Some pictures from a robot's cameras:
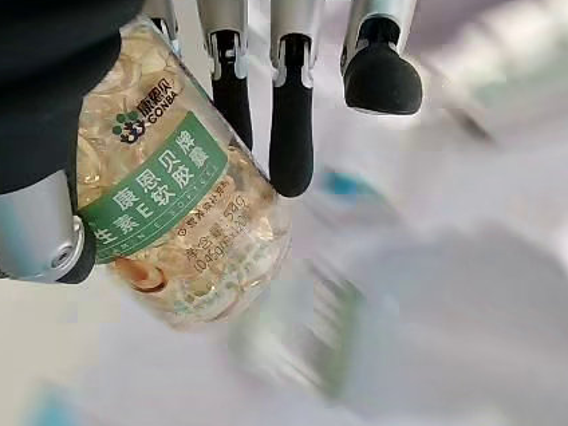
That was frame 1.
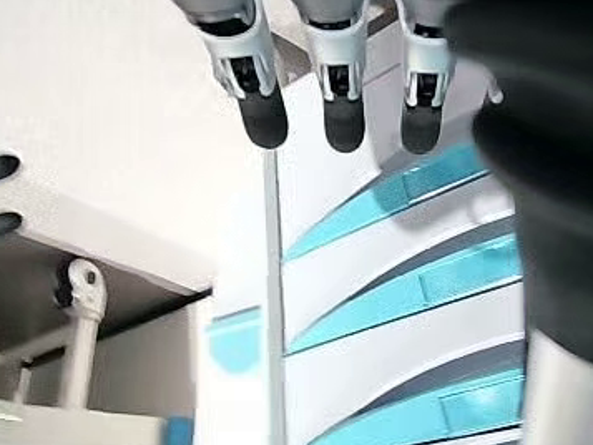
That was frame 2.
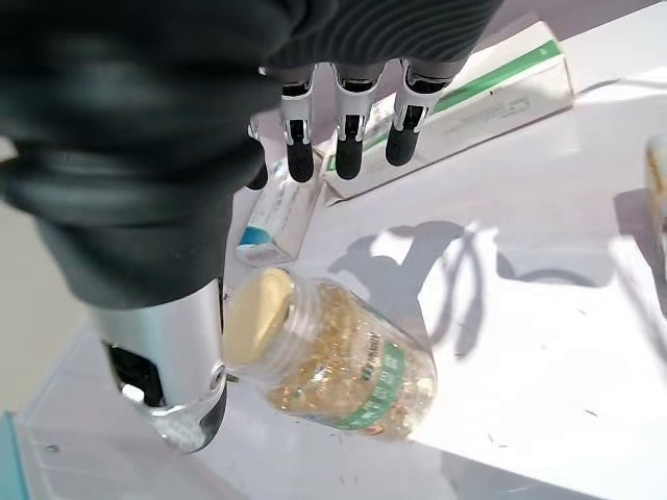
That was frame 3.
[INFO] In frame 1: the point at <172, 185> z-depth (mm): 94
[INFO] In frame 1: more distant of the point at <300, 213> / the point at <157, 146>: point at <300, 213>
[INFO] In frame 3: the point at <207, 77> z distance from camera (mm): 47
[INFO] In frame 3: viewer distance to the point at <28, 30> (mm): 37
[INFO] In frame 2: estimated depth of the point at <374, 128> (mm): 609
